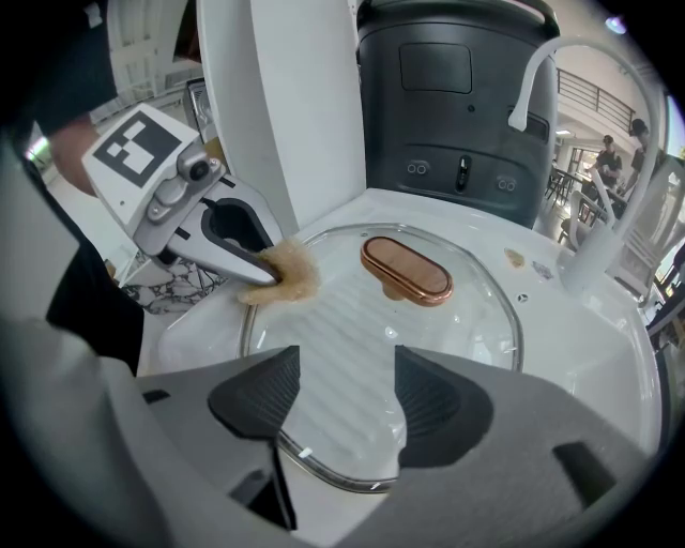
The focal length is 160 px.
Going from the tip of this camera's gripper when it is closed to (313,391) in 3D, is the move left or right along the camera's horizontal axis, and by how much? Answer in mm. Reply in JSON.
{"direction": "left", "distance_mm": 26}

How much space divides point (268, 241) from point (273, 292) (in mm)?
49

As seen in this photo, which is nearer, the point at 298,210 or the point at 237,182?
the point at 237,182

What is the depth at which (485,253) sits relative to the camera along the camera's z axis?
20.9 cm

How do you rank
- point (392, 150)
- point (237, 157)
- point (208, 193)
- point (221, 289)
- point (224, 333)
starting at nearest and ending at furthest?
1. point (208, 193)
2. point (224, 333)
3. point (221, 289)
4. point (237, 157)
5. point (392, 150)

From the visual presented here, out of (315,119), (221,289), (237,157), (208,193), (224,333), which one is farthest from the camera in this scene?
(237,157)

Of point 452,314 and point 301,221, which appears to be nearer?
point 452,314

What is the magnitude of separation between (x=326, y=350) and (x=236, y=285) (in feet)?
0.457

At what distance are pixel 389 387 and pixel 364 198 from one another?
1.126ft

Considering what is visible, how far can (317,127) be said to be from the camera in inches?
9.09

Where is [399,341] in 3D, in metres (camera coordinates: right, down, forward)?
(0.059, 0.083, 0.166)

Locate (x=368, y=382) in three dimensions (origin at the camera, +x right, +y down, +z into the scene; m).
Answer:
(0.021, 0.113, 0.137)

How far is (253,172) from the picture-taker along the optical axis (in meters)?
0.254

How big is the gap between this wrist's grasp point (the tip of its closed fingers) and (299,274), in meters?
0.065

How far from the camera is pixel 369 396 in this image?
0.415ft

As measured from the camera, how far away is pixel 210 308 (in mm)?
159

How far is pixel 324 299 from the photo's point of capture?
20.6cm

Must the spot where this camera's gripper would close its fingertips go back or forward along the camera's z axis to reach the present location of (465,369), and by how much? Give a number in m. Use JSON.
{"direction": "back", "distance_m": 0.045}

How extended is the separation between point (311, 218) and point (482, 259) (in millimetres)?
307

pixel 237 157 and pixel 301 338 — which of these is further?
pixel 237 157

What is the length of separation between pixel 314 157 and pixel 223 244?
0.754 ft

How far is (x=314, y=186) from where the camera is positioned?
283 millimetres

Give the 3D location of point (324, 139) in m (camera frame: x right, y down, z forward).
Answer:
(-0.042, -0.241, 0.254)

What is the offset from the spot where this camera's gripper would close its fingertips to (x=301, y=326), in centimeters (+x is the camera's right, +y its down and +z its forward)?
(-4.7, 1.7, 7.4)

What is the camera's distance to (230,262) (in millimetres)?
120

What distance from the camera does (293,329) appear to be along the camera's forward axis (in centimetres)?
17.8
